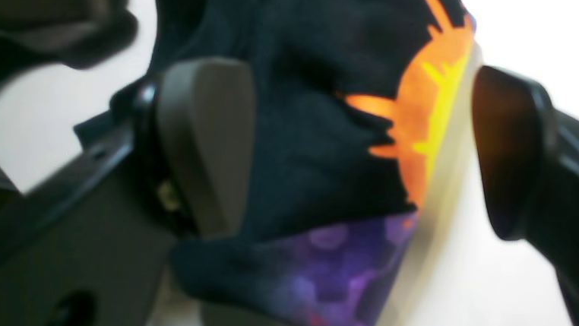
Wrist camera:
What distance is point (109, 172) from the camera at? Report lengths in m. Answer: It's 0.076m away.
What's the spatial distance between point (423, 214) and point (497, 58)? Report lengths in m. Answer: Around 0.089m.
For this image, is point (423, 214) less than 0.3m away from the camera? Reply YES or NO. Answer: YES.
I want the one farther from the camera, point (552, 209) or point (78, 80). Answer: point (78, 80)
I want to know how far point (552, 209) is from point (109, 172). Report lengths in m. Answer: It's about 0.079m.
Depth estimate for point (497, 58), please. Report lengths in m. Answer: 0.196m from the camera.
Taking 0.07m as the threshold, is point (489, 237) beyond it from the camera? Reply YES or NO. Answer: YES.
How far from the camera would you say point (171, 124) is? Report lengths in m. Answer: I'd say 0.080m.
